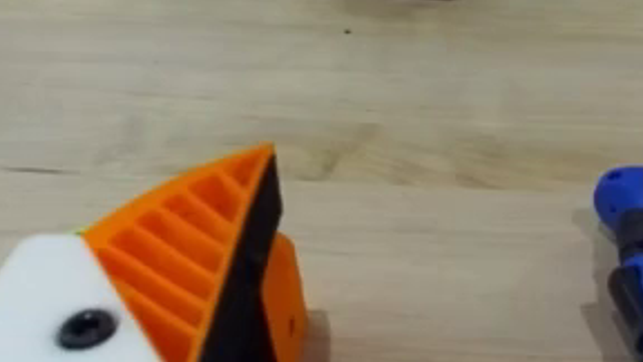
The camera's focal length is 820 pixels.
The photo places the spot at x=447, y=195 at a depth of 39.8 centimetres.
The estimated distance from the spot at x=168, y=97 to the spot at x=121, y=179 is 6.7 centimetres.
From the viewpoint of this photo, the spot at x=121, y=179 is 43.4 centimetres away.
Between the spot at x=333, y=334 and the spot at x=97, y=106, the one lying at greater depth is the spot at x=97, y=106.
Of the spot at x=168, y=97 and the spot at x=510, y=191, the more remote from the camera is the spot at x=168, y=97.
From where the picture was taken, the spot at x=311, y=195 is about 41.0 centimetres away.
